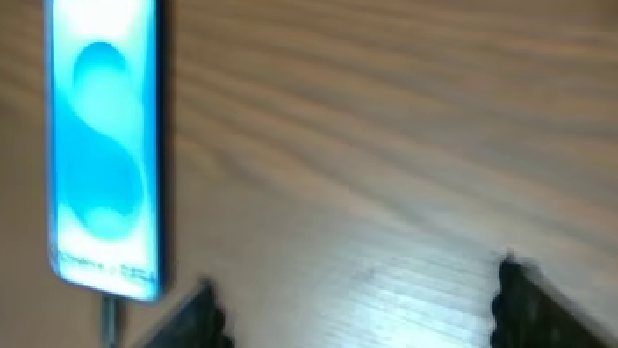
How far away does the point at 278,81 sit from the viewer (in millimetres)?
251

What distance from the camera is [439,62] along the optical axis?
217 millimetres

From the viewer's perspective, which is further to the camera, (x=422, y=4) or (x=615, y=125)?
(x=422, y=4)

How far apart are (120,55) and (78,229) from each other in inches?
3.78

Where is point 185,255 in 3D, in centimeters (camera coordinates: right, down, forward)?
(-6.0, 3.9, 29.0)

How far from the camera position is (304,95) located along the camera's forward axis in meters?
0.246

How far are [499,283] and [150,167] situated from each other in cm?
16.9

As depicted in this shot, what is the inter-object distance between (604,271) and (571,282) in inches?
0.48

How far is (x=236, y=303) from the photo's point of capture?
0.917ft

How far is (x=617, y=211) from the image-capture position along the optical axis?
196 mm

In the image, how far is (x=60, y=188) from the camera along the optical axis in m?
0.313

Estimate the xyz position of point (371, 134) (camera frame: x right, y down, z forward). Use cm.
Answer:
(2.6, -1.7, 23.4)

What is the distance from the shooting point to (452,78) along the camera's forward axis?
0.216 metres

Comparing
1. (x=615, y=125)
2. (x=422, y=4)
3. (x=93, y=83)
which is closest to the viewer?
(x=615, y=125)

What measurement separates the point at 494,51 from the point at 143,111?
0.166 metres

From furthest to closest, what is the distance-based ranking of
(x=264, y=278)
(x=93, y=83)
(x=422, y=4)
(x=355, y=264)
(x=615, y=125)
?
(x=93, y=83) > (x=264, y=278) > (x=355, y=264) > (x=422, y=4) > (x=615, y=125)

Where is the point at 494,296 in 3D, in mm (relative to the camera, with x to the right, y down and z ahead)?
(72, 47, 221)

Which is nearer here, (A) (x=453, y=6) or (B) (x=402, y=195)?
(A) (x=453, y=6)

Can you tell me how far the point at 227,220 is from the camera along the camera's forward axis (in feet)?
0.902

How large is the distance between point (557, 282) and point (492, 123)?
63 mm

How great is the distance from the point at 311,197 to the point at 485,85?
89 millimetres

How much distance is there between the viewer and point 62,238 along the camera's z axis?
1.039ft
